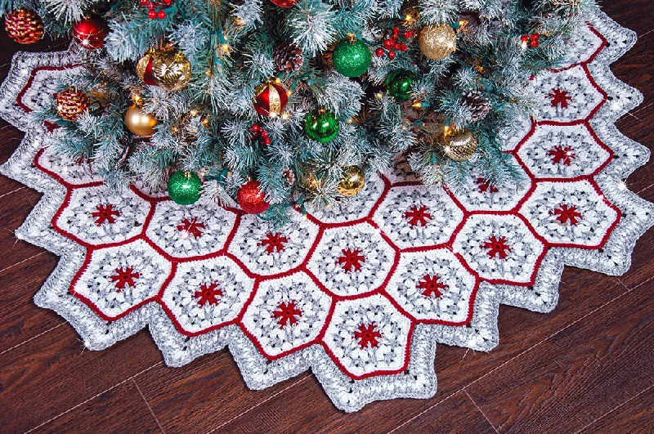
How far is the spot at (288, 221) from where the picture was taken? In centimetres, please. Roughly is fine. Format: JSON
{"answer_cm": 172}
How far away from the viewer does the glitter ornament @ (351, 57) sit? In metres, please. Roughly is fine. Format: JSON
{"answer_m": 1.47}
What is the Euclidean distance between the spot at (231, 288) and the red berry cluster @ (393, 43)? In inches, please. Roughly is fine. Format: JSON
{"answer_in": 21}
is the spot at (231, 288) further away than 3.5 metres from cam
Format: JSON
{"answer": false}
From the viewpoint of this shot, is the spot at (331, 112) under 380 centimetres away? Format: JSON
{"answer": true}
